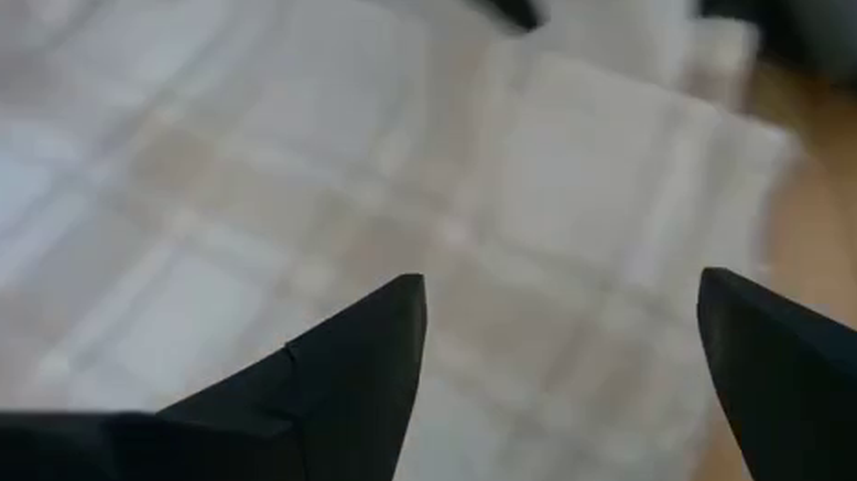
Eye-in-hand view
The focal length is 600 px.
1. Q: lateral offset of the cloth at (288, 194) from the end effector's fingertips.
left by 88 mm
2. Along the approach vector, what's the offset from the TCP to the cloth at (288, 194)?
around 96 mm
